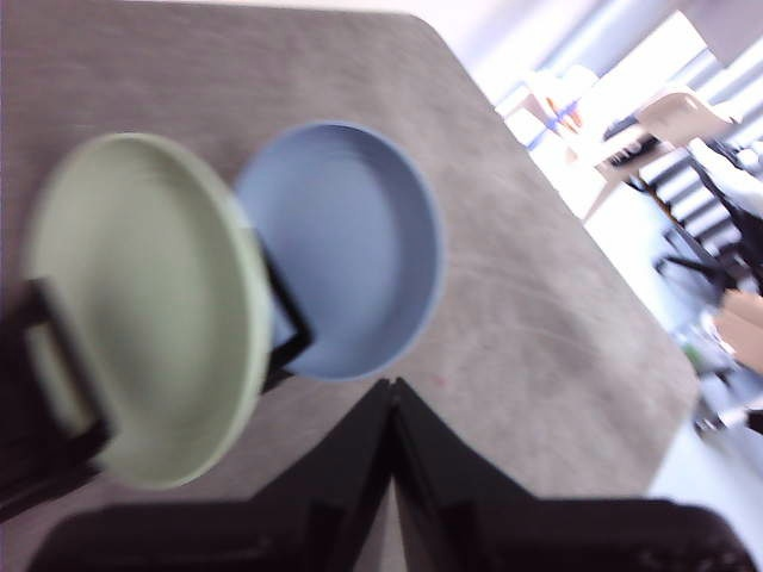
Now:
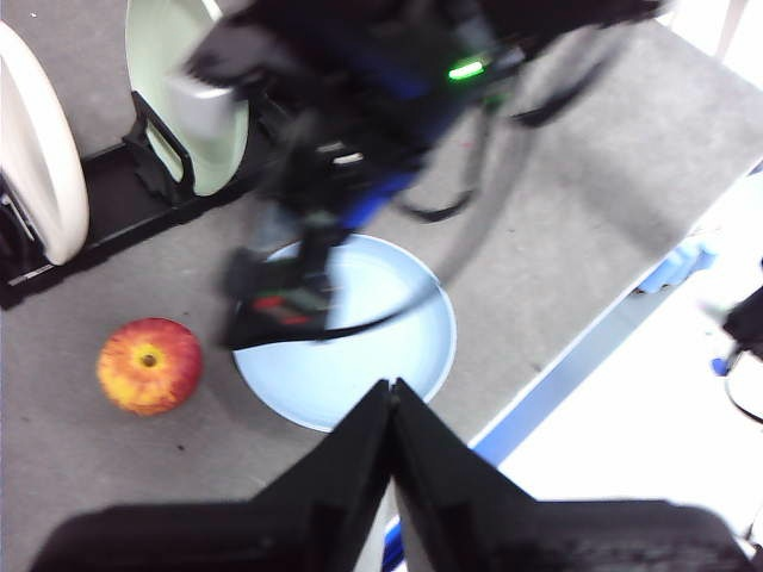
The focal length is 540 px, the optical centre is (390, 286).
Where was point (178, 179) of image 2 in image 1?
[57, 416]
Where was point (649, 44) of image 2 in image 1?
[592, 280]
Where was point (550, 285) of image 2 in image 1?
out of view
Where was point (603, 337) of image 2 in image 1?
out of view
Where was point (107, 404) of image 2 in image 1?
out of view
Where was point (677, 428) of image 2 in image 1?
out of view
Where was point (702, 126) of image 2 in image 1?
[636, 389]
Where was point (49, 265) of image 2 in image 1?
out of view
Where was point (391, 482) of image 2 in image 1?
on the gripper
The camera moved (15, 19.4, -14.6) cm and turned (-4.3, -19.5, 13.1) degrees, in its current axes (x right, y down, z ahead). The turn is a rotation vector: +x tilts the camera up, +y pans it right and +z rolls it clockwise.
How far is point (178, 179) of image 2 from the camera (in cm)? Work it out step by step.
In image 1: (57, 416)
Lens distortion: small
Without the rotation = (57, 416) rotated by (4.3, 19.5, -13.1) degrees = (303, 403)
Disparity in y = 403 - 179 = 224 px
Pixels from centre = 403 - 286 = 117 px
Depth = (focal length * move down - pixels from centre * move ahead) / disparity = (540 * 19.4 - 117 * (-14.6)) / 224 = (10476 - (-1708.2)) / 224 = 12184.2 / 224 = 54.4 cm
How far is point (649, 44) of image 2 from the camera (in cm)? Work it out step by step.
In image 1: (592, 280)
Lens distortion: small
Without the rotation = (592, 280) rotated by (4.3, 19.5, -13.1) degrees = (830, 153)
Disparity in x = 830 - 649 = 181 px
Pixels from centre = 830 - 390 = 440 px
Depth = (focal length * move right - pixels from centre * move ahead) / disparity = (540 * 15 - 440 * (-14.6)) / 181 = (8100 - (-6424)) / 181 = 14524 / 181 = 80.2 cm
